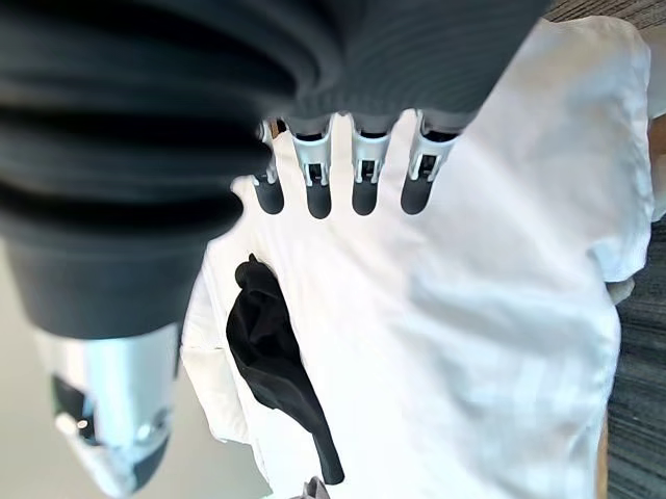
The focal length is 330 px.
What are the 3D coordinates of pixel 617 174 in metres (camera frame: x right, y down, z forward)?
(0.203, -0.062, 0.221)

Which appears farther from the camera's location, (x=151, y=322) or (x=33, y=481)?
(x=33, y=481)

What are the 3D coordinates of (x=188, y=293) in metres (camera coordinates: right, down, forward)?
(-0.029, 0.006, 0.074)

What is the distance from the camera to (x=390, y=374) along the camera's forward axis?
304mm

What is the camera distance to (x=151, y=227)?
59 mm

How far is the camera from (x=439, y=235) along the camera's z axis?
0.255m

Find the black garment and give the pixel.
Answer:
(275, 360)

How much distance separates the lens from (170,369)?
0.079 meters

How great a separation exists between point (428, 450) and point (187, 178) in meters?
0.321

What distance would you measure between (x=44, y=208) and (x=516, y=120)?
25.8 centimetres

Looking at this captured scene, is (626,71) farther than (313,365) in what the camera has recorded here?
No

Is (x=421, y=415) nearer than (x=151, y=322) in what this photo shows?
No

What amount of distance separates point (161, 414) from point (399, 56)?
96mm

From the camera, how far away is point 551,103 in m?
0.215

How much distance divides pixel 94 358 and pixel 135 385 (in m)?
0.011

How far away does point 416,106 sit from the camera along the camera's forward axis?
83mm

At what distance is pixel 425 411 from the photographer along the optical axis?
29.1cm

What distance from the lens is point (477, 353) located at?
27.8 cm
